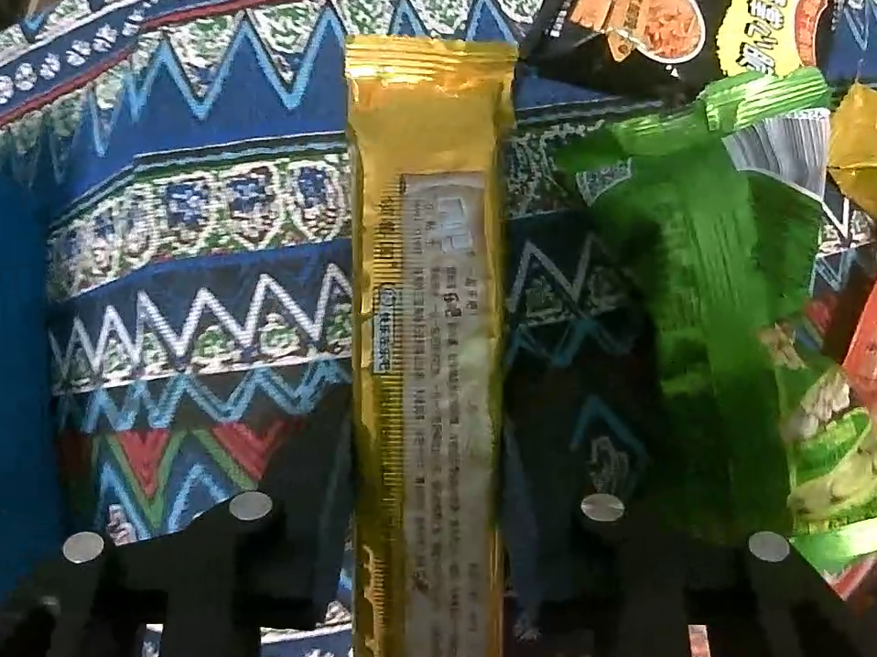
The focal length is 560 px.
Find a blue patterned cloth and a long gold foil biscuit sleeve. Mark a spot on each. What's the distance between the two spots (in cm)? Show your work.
Blue patterned cloth: pixel (173, 111), depth ≈ 14.9 cm
Long gold foil biscuit sleeve: pixel (427, 102), depth ≈ 11.8 cm
Offset in the image plane ≈ 7.4 cm
Depth offset = 14.9 − 11.8 = 3.1 cm
Straight-line distance = √(offset in the image plane² + depth offset²) = √(7.4² + 3.1²) = 8.0 cm
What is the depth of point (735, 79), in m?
0.128
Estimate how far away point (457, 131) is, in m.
0.115
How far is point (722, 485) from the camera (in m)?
0.099
